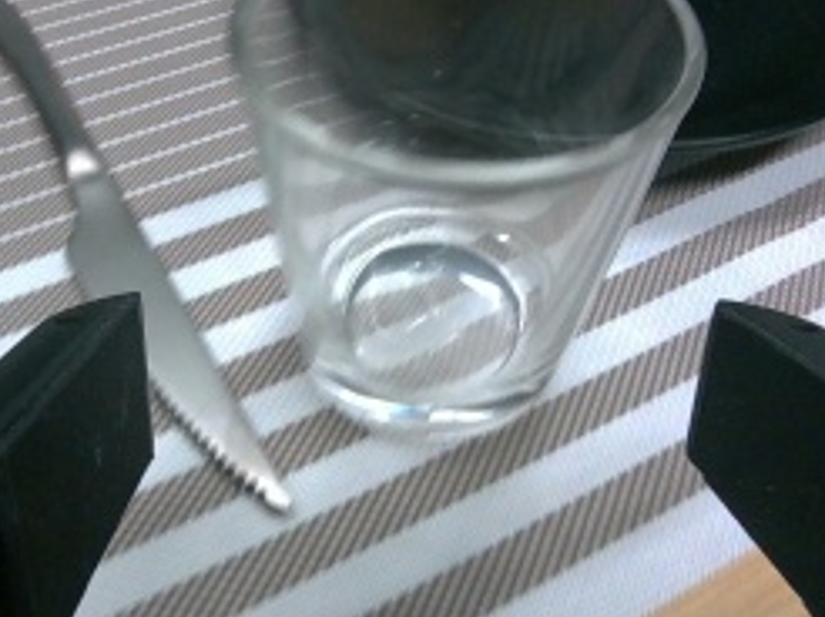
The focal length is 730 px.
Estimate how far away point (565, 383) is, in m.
0.173
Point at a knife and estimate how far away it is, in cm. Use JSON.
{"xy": [122, 259], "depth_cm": 19.6}
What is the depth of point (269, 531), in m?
0.154
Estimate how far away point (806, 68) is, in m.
0.220
